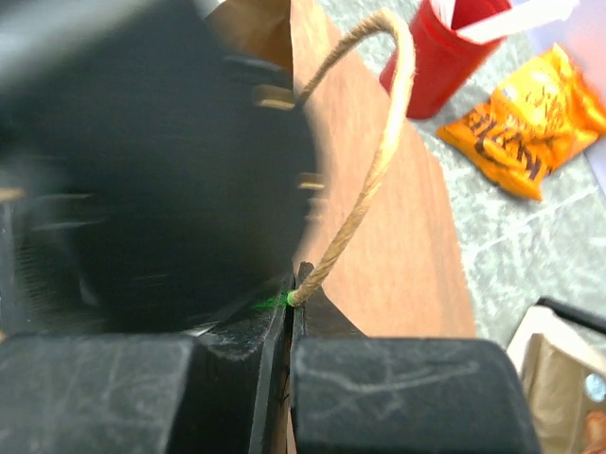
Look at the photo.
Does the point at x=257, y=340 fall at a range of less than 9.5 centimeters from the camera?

yes

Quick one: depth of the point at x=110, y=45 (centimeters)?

approx. 4.8 centimeters

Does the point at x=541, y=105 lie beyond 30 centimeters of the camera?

yes

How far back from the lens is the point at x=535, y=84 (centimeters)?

approx. 56.6 centimeters

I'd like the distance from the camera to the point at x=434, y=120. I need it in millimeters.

approx. 549 millimeters

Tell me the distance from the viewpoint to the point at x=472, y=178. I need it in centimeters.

approx. 53.3 centimeters

